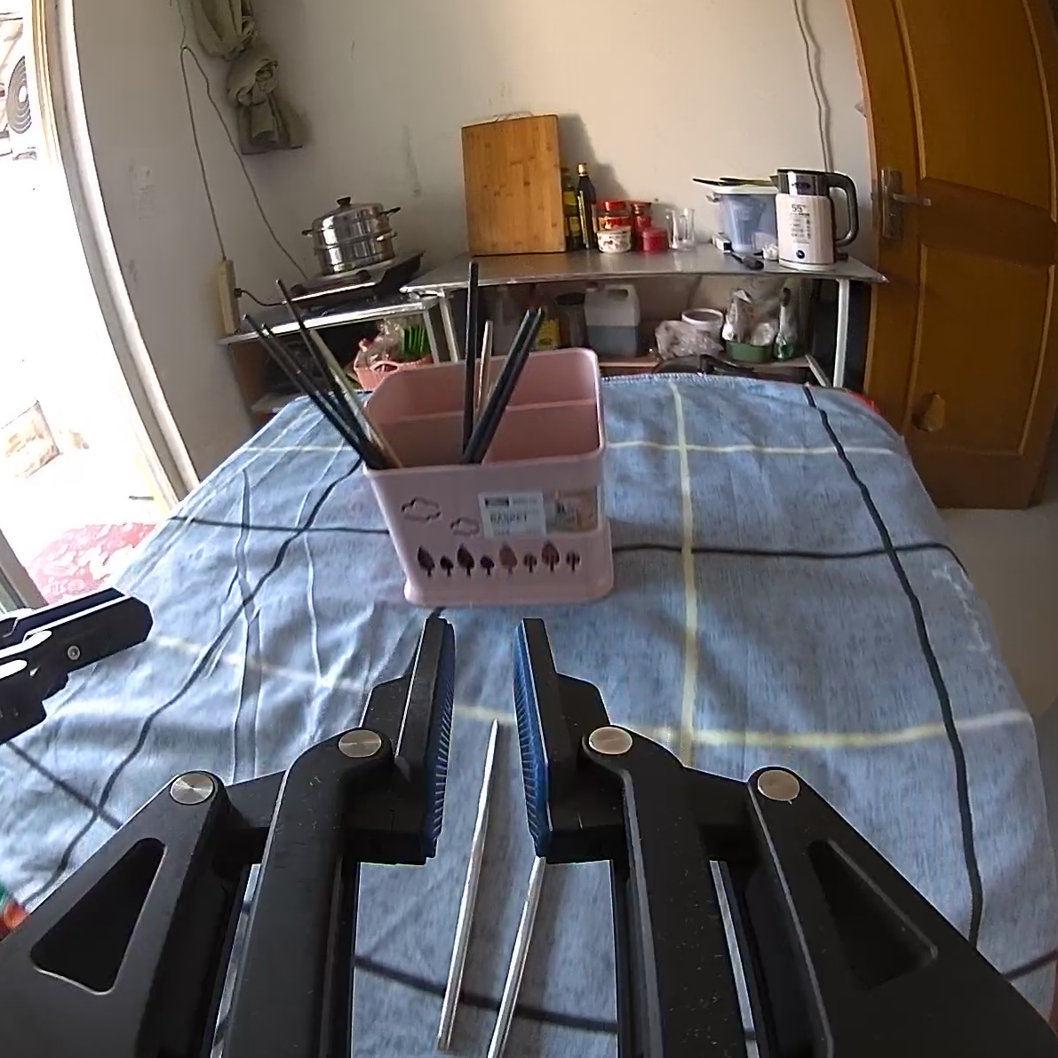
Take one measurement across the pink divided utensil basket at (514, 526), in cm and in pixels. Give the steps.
Real size ≈ 13.8 cm
Edge pixels: (373, 488), (602, 474)
Apparent size = sqrt((602 - 373)^2 + (488 - 474)^2) = 229 px
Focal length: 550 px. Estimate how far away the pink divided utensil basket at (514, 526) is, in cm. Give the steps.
Depth = focal length * real size / apparent size = 550 * 13.8 / 229 = 33.1 cm
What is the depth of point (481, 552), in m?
0.353
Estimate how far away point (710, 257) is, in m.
1.228
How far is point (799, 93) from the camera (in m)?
1.048
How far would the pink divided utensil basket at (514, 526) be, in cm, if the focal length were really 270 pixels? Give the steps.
Depth = focal length * real size / apparent size = 270 * 13.8 / 229 = 16.3 cm
